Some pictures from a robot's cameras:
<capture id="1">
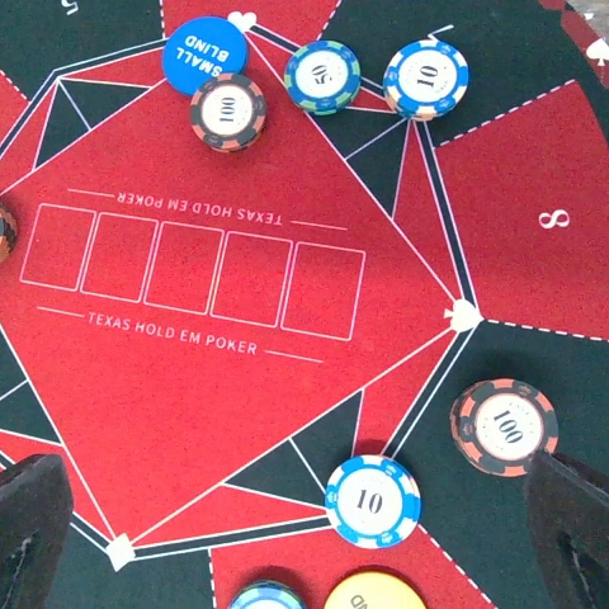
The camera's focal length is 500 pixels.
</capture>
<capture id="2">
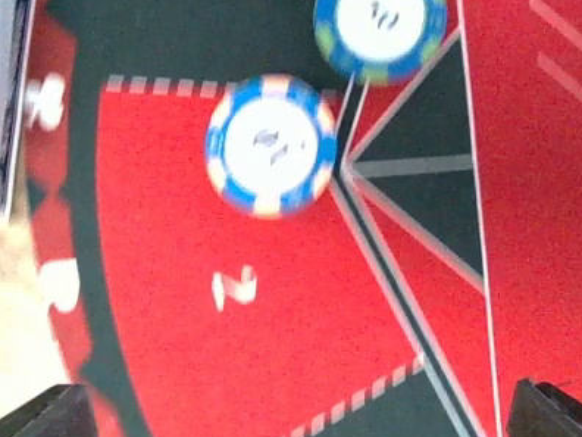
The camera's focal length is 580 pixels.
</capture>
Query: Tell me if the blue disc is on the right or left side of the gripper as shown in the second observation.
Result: right
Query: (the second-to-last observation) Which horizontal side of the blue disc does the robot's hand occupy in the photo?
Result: right
